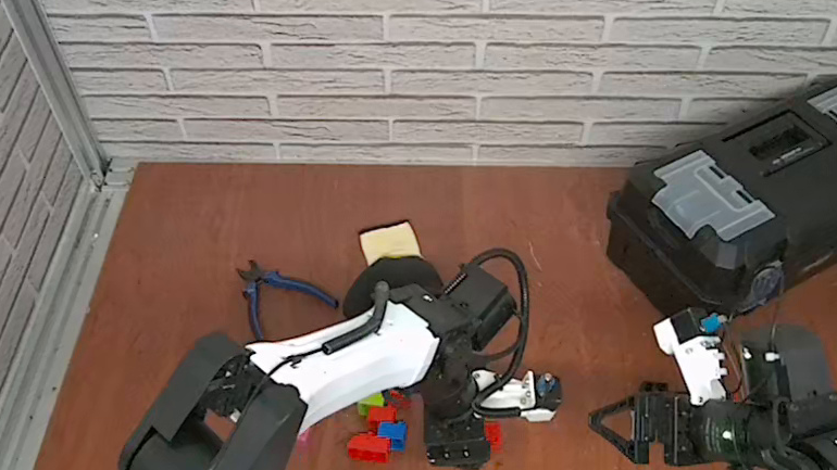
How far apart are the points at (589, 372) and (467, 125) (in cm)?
43.2
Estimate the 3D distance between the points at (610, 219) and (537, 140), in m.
0.24
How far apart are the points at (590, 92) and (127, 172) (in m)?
0.72
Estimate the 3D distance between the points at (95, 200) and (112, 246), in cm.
13.2
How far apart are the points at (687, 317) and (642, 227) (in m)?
0.26
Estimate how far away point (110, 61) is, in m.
1.13
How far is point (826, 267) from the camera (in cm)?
108.7
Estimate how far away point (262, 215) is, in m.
1.18
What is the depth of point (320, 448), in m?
0.94
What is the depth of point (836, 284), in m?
1.10
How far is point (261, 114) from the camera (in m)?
1.20
